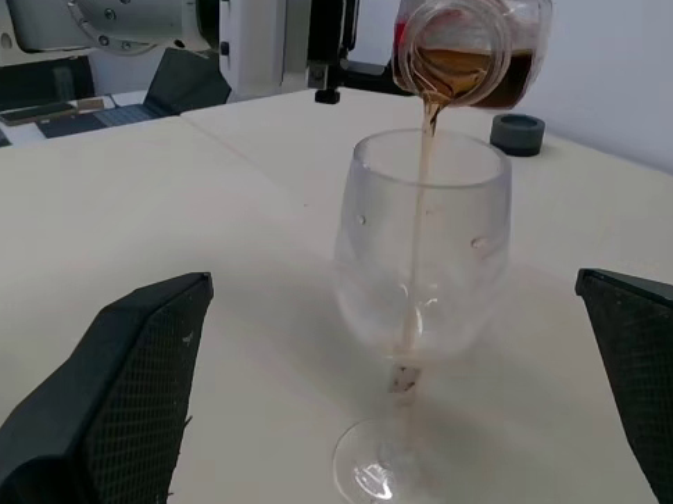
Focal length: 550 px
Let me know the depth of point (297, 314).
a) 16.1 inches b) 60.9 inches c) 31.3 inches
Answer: a) 16.1 inches
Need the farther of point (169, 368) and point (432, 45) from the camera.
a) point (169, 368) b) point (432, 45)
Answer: b) point (432, 45)
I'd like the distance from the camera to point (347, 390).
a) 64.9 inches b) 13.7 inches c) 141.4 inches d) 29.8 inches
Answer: b) 13.7 inches
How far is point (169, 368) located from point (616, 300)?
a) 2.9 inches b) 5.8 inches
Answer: a) 2.9 inches
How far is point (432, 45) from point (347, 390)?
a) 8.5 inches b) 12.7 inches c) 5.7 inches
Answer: a) 8.5 inches
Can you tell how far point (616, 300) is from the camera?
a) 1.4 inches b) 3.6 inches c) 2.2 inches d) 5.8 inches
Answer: b) 3.6 inches
